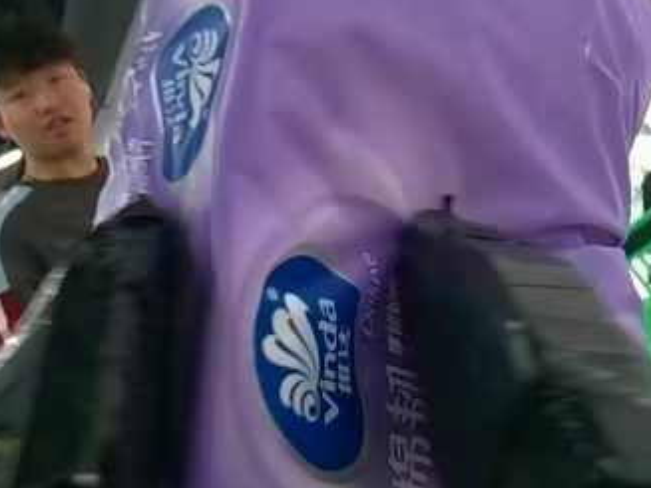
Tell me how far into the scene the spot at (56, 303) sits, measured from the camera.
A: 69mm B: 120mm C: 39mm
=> A: 69mm
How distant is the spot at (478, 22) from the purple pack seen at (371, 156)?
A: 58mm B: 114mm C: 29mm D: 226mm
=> C: 29mm
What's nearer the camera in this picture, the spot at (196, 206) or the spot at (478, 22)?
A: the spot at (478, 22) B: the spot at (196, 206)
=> B: the spot at (196, 206)
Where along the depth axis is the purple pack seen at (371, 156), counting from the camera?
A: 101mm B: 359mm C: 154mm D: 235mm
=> A: 101mm
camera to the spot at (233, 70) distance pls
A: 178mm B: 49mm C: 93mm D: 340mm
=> C: 93mm
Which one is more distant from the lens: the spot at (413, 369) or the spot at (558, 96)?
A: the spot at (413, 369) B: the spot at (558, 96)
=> B: the spot at (558, 96)
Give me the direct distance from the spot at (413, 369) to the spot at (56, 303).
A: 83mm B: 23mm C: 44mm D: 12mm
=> C: 44mm
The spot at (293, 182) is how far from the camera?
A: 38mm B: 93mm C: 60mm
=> B: 93mm
